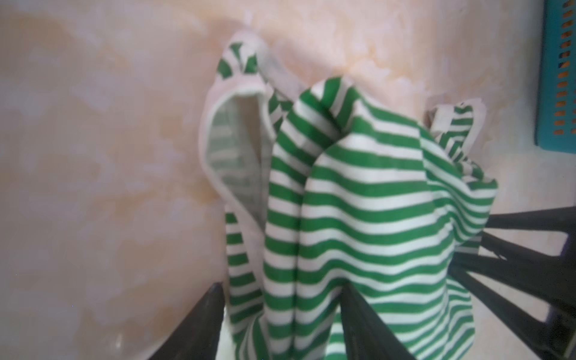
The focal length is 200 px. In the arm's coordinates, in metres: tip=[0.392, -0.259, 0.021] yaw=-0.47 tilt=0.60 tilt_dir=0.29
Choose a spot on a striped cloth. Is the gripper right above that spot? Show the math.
Striped cloth: pixel (376, 199)
Going straight down, the gripper lands at: (280, 295)
Gap right in the picture ≈ 0.030 m
Gap up in the picture ≈ 0.044 m
Picture right, in the arm's axes = (cos(yaw), sin(yaw)) = (cos(-0.47), sin(-0.47)) = (0.892, -0.453)
Picture up, in the arm's axes = (-sin(yaw), cos(yaw)) = (0.453, 0.892)
Move = gap right × picture right + gap up × picture up = 0.030 × (0.892, -0.453) + 0.044 × (0.453, 0.892) = (0.047, 0.026) m
Target = tip + move = (0.392, -0.259) + (0.047, 0.026) = (0.439, -0.233) m
Length of the move = √(0.047² + 0.026²) = 0.054 m
Lined up (within 0.02 m)? 0.054 ≥ 0.02, so no
